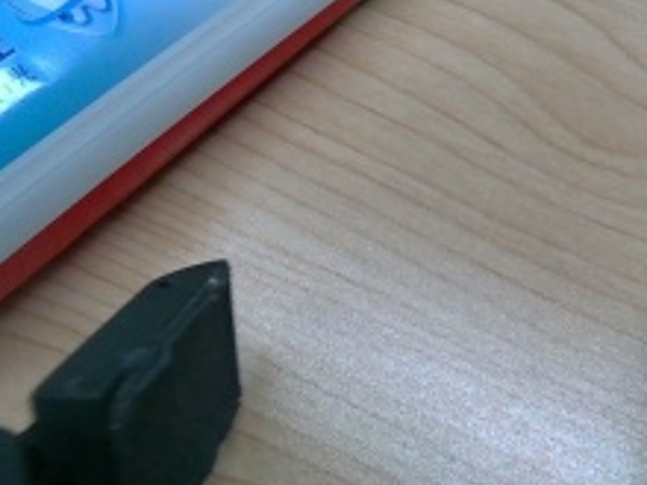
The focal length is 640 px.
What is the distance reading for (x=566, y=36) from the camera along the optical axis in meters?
0.14

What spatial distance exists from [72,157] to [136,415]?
0.06 metres

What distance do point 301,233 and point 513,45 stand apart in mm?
65

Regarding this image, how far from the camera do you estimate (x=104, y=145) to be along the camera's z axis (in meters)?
0.11

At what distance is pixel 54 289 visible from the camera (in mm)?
125

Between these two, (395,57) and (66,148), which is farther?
(395,57)

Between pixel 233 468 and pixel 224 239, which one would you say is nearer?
pixel 233 468

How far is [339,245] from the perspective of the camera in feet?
0.39

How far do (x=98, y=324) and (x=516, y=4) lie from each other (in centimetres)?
11.2

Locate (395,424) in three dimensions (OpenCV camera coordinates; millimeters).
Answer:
(12, 29, 102)

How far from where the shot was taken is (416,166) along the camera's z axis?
126mm

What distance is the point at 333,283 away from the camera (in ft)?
0.38

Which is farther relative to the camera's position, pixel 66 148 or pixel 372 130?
pixel 372 130

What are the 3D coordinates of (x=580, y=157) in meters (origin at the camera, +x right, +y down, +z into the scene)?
(0.051, -0.017, 0.122)

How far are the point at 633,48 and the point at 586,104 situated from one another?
2.0 centimetres

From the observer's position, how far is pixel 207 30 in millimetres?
118

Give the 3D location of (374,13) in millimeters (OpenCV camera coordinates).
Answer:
(12, -53, 149)

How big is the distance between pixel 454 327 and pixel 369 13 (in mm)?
80

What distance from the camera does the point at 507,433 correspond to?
3.86 inches

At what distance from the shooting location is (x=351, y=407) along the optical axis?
0.342ft

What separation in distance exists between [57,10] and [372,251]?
6.4 cm
